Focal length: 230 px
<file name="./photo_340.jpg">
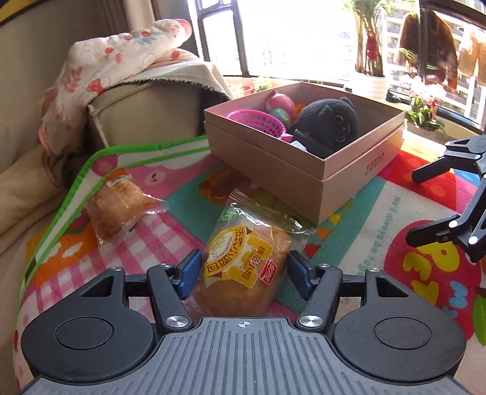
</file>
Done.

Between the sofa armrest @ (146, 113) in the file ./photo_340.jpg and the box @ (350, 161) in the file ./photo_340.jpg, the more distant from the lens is the sofa armrest.
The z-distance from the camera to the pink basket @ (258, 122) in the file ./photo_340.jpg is 30.7 cm.
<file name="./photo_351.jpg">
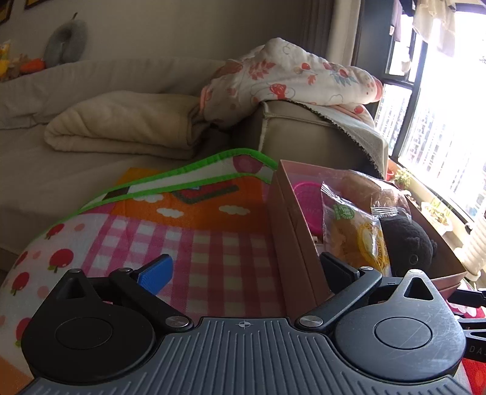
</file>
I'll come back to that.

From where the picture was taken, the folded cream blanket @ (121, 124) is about 46.1 cm away.
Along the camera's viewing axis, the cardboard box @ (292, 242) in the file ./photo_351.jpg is 18.4 cm out.
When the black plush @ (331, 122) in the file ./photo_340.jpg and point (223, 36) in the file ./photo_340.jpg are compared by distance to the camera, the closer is the black plush @ (331, 122) in the file ./photo_340.jpg.
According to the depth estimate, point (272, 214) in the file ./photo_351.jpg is 26.5 cm from the camera.
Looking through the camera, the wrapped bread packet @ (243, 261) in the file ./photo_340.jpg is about 12.8 cm away.
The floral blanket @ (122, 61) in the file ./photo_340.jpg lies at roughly 32.0 cm from the camera.
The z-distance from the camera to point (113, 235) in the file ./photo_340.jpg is 22.2 cm.
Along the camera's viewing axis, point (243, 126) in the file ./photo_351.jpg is 47.1 cm out.
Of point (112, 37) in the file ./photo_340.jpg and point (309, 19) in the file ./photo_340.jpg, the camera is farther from point (309, 19) in the file ./photo_340.jpg.
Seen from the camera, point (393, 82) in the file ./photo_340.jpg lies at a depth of 151.7 cm.
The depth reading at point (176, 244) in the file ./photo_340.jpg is 20.6 cm.
